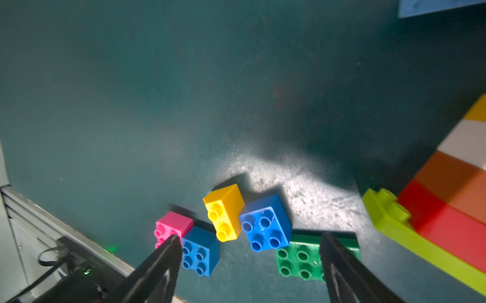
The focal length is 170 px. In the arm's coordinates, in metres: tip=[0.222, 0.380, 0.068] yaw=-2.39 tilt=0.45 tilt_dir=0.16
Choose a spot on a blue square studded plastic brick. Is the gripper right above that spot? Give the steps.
Blue square studded plastic brick: pixel (264, 219)
Going straight down, the gripper lands at: (265, 209)
Offset right in the image ~ 0.000 m
Offset up in the image ~ -0.008 m
Image right, in the arm's axes = (cos(yaw), sin(yaw)) = (cos(-2.39), sin(-2.39)) = (-0.731, -0.683)
Image up, in the arm's axes = (-sin(yaw), cos(yaw)) = (0.683, -0.731)
Move = offset right * image right + offset up * image up = 0.000 * (-0.731, -0.683) + (-0.008) * (0.683, -0.731) = (-0.005, 0.006) m
New position = tip + move = (0.222, 0.380) + (-0.005, 0.006) = (0.217, 0.386) m
Distance to move = sqrt((-0.005)**2 + 0.006**2) = 0.008 m
Lined up (within 0.02 m)? 0.008 < 0.02, so yes
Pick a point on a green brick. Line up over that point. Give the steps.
Green brick: pixel (299, 262)
Going straight down, the gripper lands at: (265, 209)
Offset right in the image ~ 0.026 m
Offset up in the image ~ -0.045 m
Image right, in the arm's axes = (cos(yaw), sin(yaw)) = (cos(-2.39), sin(-2.39)) = (-0.731, -0.683)
Image up, in the arm's axes = (-sin(yaw), cos(yaw)) = (0.683, -0.731)
Move = offset right * image right + offset up * image up = 0.026 * (-0.731, -0.683) + (-0.045) * (0.683, -0.731) = (-0.050, 0.015) m
New position = tip + move = (0.222, 0.380) + (-0.050, 0.015) = (0.172, 0.395) m
Distance to move = sqrt((-0.050)**2 + 0.015**2) = 0.052 m
Lined up to begin with (within 0.02 m)? 0.052 >= 0.02, so no
